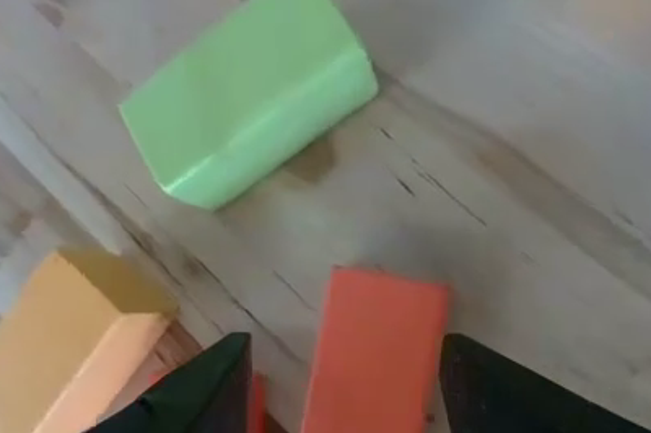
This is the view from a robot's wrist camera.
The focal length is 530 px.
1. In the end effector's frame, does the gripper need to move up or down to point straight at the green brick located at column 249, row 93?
It's up.
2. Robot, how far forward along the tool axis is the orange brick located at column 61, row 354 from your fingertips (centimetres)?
Something like 2.6 cm.
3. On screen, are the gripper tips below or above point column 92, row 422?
In the picture, the gripper tips are above point column 92, row 422.
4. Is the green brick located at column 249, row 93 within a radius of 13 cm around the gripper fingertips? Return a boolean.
true
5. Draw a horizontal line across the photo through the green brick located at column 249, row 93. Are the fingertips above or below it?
In the photo, the fingertips are below the green brick located at column 249, row 93.
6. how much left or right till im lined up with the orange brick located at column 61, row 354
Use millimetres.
75 mm to the left or so.
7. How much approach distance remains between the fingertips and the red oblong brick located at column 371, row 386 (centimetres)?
Approximately 1.2 cm.
